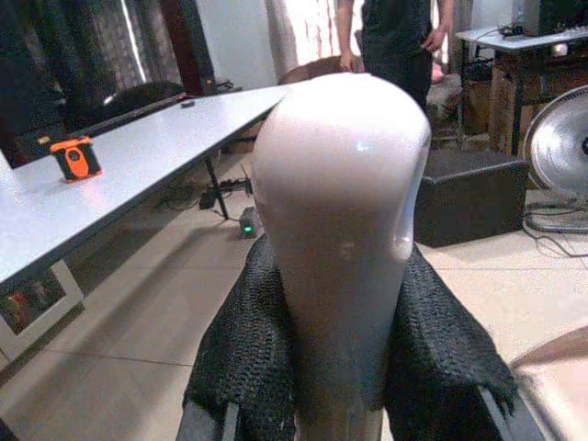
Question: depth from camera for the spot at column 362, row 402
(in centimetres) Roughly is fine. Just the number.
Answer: 7

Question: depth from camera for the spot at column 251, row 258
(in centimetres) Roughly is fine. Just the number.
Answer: 7

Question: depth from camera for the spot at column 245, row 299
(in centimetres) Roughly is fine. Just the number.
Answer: 6

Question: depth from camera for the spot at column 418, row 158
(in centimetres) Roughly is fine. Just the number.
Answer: 6

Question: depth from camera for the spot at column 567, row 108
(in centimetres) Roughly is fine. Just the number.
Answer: 121

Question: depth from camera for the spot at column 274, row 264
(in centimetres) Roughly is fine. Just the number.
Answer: 7

